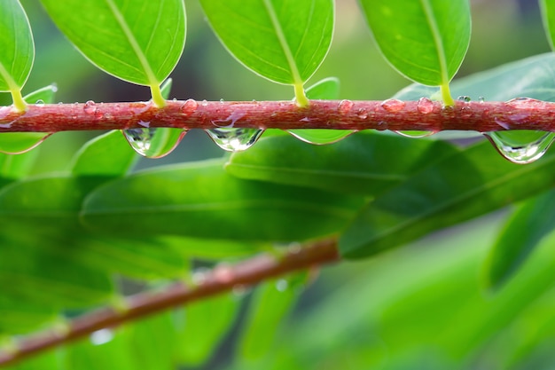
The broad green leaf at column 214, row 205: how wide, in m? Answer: 0.006
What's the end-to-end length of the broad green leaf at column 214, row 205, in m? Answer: 0.021
